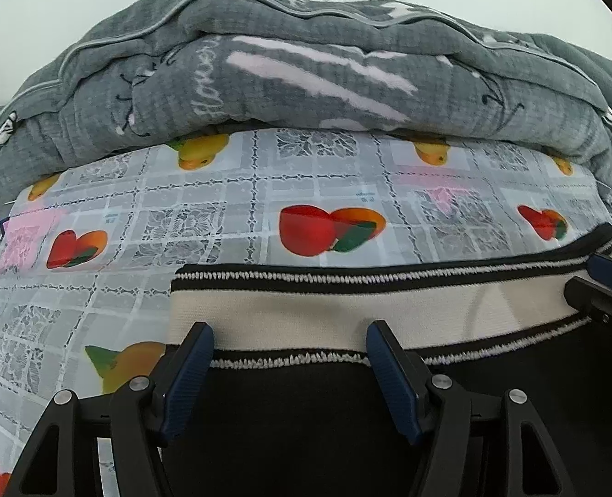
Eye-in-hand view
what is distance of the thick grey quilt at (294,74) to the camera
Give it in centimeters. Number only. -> 21.7
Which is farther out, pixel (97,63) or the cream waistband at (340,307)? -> pixel (97,63)
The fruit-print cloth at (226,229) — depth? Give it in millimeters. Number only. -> 213
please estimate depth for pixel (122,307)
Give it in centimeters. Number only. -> 15.8
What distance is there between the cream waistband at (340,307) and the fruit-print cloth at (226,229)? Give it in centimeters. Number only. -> 12.6
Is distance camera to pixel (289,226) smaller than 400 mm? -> Yes.
